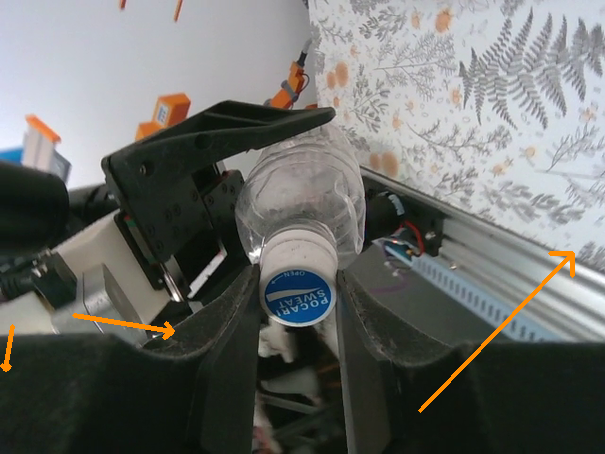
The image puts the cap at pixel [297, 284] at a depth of 12.8 centimetres.
